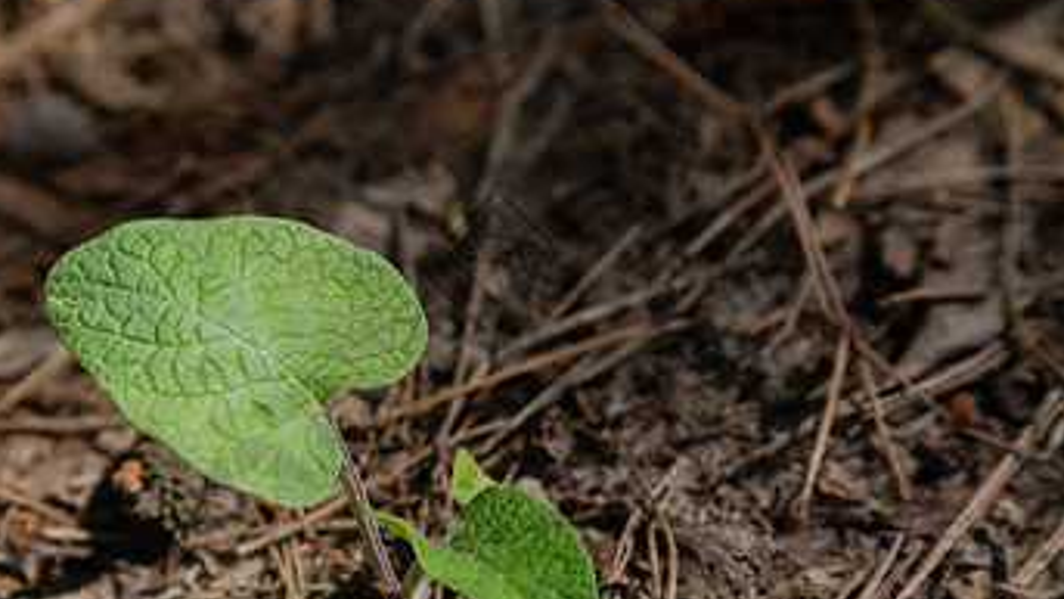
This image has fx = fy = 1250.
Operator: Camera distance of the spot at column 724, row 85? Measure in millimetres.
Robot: 274 millimetres or so.
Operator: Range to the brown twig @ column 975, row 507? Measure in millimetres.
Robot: 197 millimetres or so.
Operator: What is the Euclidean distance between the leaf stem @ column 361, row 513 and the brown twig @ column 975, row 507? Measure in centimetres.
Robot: Straight line: 9.7 centimetres.
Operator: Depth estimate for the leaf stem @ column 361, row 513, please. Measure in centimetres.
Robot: The leaf stem @ column 361, row 513 sits about 18.3 centimetres away.
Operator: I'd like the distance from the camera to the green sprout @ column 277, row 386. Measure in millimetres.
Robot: Maybe 179 millimetres.
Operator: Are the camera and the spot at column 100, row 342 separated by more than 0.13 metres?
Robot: yes
